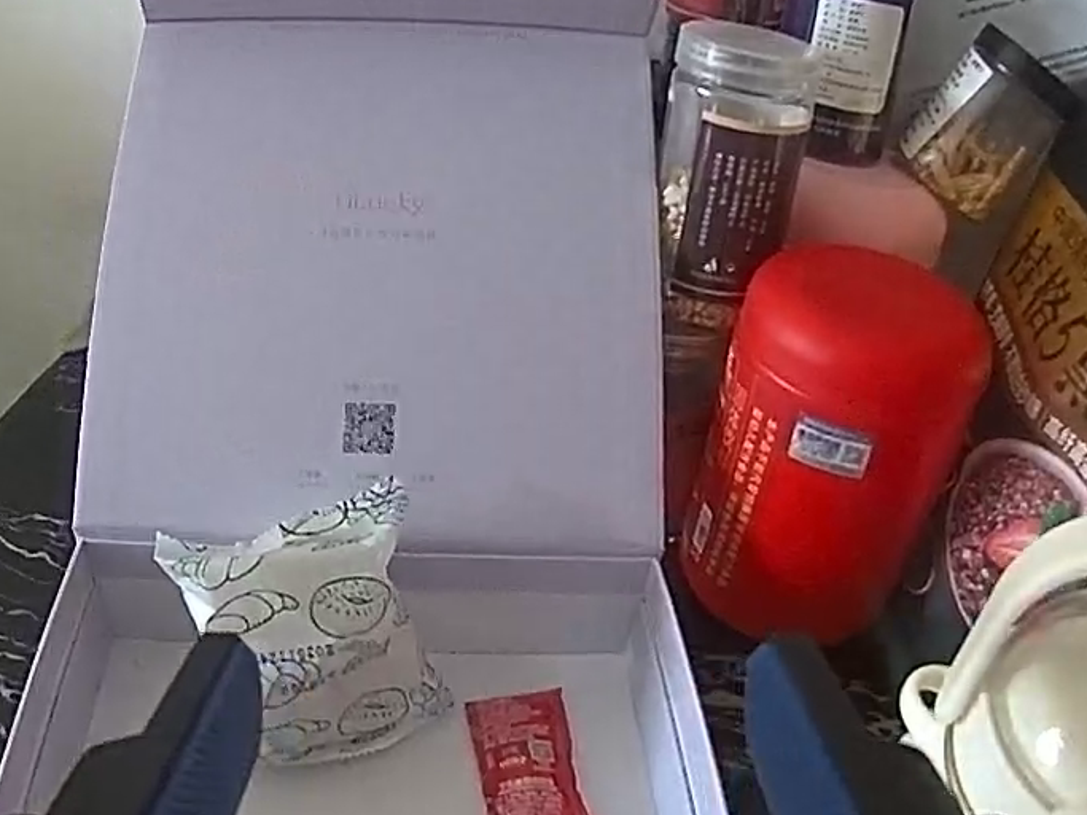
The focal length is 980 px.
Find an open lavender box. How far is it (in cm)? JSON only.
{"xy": [712, 806], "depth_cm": 28.3}
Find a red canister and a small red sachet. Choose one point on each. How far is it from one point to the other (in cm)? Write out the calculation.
Red canister: at (831, 448), depth ~ 34.2 cm
Small red sachet: at (532, 782), depth ~ 33.2 cm
Difference in the image plane ~ 16.2 cm
Depth difference = 34.2 - 33.2 = 1.0 cm
Distance = sqrt(difference in the image plane**2 + depth difference**2) = sqrt(16.2**2 + 1.0**2) = 16.2 cm
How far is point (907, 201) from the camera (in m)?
0.410
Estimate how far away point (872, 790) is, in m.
0.081
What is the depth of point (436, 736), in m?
0.354
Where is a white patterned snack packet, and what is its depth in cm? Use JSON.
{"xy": [322, 647], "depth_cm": 30.8}
